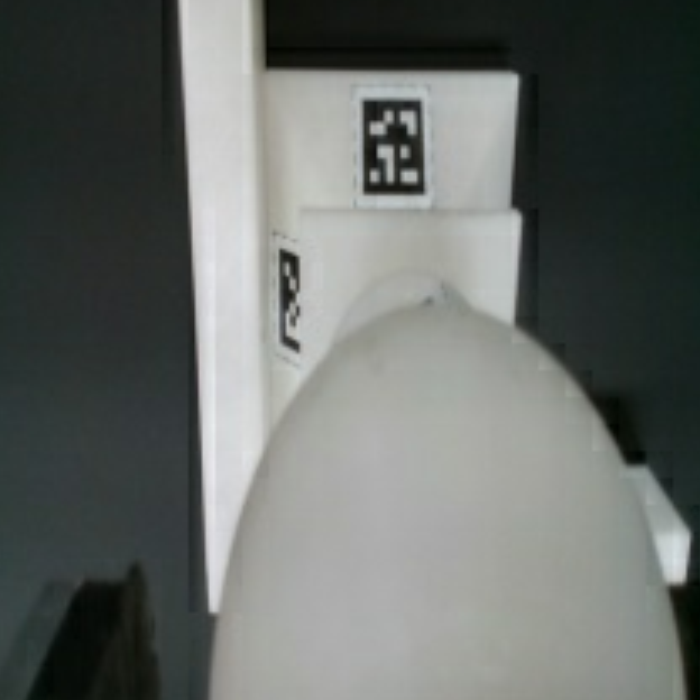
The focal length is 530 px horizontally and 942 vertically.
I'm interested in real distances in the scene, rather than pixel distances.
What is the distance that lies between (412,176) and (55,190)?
125 millimetres

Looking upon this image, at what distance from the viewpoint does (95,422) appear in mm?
206

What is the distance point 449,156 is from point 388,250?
5.3cm

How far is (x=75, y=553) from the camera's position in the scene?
217 mm

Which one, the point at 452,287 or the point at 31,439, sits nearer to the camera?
the point at 452,287

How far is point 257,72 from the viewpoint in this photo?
6.43 inches

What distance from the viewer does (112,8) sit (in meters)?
0.178

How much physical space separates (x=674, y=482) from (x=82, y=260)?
237 mm

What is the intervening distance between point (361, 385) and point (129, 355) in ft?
0.538

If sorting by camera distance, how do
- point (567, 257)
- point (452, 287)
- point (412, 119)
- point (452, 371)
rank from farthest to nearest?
1. point (567, 257)
2. point (412, 119)
3. point (452, 287)
4. point (452, 371)

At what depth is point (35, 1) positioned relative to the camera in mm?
177

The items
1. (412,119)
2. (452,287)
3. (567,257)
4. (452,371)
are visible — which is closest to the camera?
(452,371)

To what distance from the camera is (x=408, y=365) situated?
2.40 inches

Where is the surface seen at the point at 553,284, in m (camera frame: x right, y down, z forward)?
(0.077, -0.014, 0.202)

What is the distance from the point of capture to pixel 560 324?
0.205 m

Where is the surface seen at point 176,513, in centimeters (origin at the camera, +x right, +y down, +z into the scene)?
(-6.9, 3.7, 21.5)

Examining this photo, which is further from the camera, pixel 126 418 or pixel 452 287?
pixel 126 418

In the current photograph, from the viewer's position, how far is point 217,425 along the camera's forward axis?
17.7 cm

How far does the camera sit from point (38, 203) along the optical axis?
0.190 m

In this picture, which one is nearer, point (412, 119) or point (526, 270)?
point (412, 119)

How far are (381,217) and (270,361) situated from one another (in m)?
0.070

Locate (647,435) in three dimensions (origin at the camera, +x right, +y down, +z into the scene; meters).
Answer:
(0.120, 0.019, 0.215)
